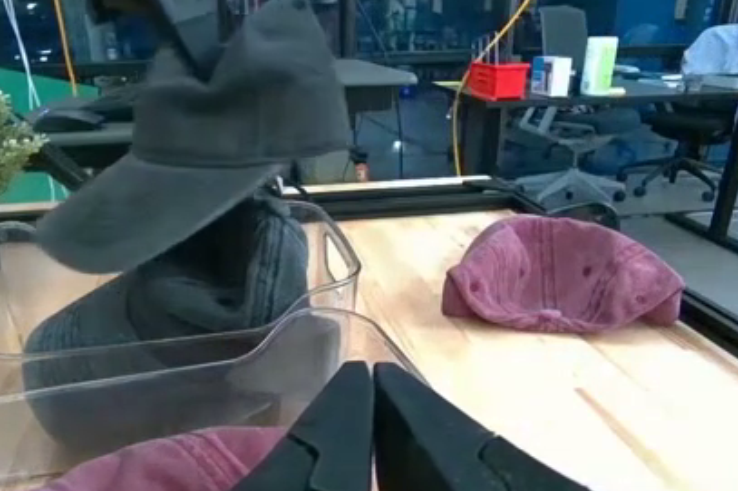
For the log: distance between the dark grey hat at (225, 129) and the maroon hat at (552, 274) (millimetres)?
about 336 mm
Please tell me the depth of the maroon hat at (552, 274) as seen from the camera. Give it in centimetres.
about 51.6 cm
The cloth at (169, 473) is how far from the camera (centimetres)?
about 25.1 cm
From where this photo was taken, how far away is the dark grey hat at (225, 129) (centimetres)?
about 30.7 cm
